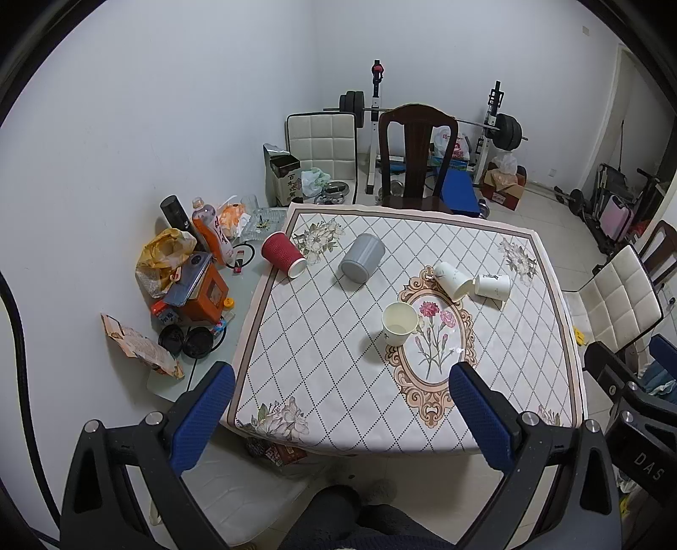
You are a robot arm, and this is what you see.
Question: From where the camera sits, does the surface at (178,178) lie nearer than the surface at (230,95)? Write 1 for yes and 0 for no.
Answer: 1

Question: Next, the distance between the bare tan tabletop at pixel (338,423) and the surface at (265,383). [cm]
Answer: Bare tan tabletop not found.

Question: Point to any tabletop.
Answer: (322,381)

